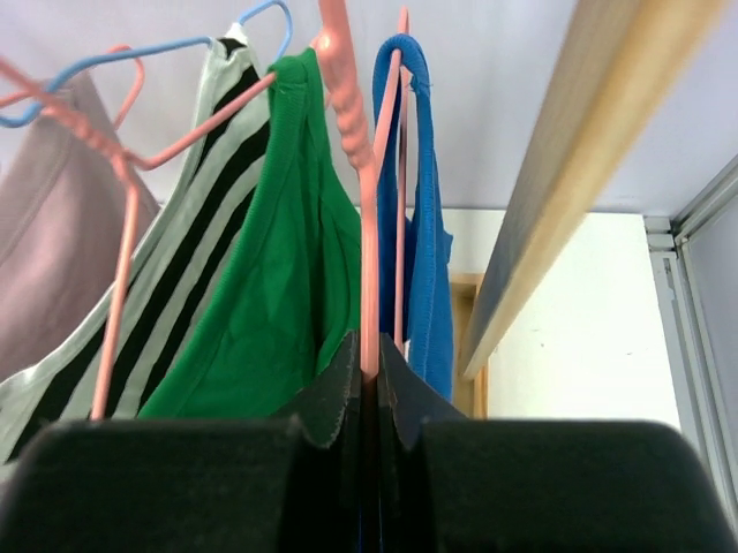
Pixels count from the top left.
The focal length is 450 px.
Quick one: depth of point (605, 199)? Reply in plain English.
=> That's 65.5 centimeters.
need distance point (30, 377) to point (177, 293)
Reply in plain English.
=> My estimate is 9.1 centimeters.
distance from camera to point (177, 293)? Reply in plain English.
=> About 29.9 centimeters.
